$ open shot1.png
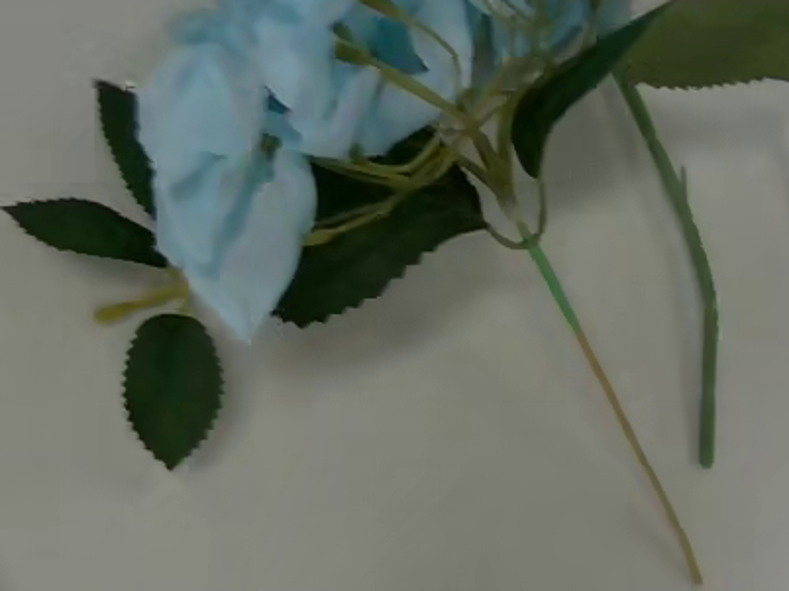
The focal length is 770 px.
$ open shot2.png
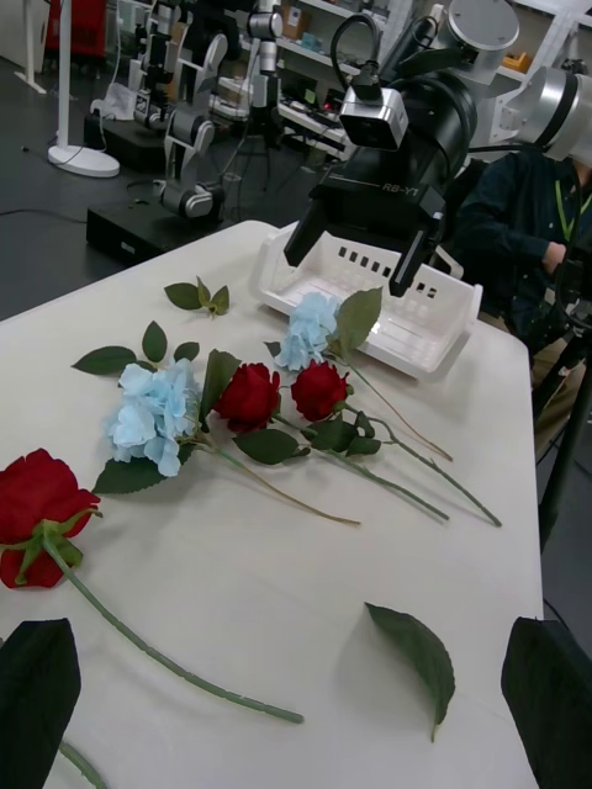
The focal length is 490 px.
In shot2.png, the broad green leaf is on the left.
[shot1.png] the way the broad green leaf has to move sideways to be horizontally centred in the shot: right.
